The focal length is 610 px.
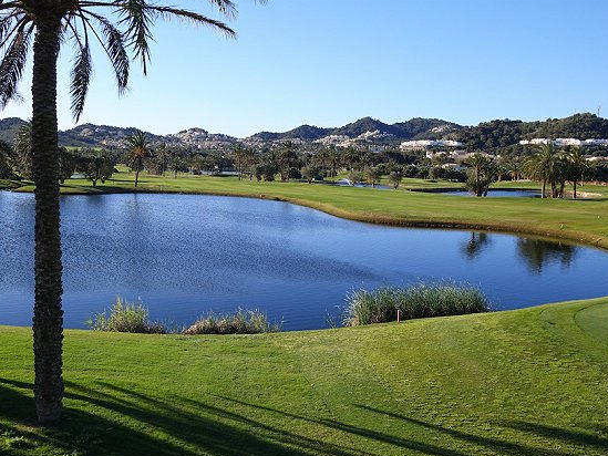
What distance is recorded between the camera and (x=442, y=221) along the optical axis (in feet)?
219

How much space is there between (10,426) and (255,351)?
7.53 m

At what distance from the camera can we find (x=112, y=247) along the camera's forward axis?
46690 millimetres

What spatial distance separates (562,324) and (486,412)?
7015 mm

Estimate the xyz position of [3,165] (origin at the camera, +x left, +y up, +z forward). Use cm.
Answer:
(778, 162, 1551)

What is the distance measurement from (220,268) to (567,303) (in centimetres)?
2286

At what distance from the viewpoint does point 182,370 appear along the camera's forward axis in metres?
13.9

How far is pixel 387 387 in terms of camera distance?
13144 mm

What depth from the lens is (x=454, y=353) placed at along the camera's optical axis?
15.6 m

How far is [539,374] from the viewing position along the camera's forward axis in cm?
1381

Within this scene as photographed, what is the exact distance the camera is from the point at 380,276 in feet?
126

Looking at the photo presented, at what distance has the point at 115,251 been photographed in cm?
4472

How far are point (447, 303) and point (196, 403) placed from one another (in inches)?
667

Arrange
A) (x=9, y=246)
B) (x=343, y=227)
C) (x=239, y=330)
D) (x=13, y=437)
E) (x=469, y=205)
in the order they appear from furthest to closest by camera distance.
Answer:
(x=469, y=205) → (x=343, y=227) → (x=9, y=246) → (x=239, y=330) → (x=13, y=437)

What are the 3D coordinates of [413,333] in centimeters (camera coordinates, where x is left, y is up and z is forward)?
(-319, -309, 1787)

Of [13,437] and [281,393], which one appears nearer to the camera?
[13,437]

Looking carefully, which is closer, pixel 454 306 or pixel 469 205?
pixel 454 306

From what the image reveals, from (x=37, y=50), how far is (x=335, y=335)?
12.1 meters

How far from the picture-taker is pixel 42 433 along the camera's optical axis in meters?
9.45

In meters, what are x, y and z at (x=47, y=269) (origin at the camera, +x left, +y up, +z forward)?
(4.12, -0.67, 9.62)

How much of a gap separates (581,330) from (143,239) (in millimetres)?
40791

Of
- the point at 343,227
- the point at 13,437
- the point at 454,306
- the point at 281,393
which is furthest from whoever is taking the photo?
the point at 343,227

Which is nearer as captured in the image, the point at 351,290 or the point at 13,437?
the point at 13,437
